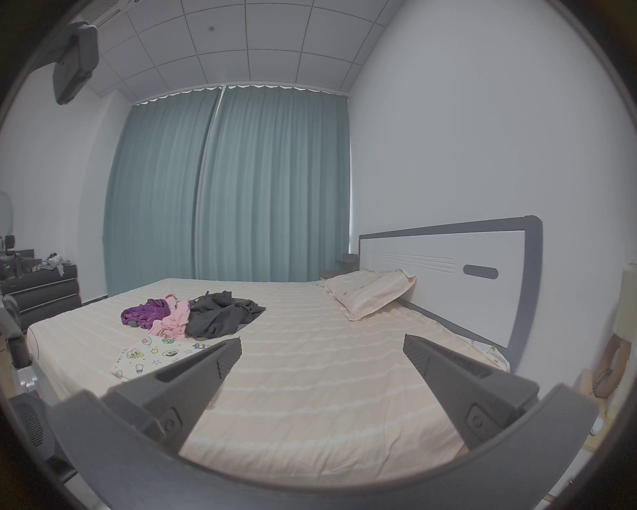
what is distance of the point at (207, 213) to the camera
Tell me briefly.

I'd say 5.5 feet.

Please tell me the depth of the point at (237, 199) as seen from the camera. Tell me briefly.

Roughly 5.7 feet.

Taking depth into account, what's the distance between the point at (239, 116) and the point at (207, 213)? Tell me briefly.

4.2 feet or so.

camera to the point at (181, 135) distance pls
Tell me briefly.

Depth: 4.9 feet.

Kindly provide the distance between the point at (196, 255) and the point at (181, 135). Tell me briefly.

The distance is about 5.0 feet.

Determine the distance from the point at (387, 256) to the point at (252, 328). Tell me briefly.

Straight line: 3.2 feet.

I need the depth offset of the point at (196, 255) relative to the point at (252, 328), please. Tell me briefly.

3.3 feet farther.

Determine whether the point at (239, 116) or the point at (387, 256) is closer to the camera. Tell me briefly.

Looks like the point at (387, 256).

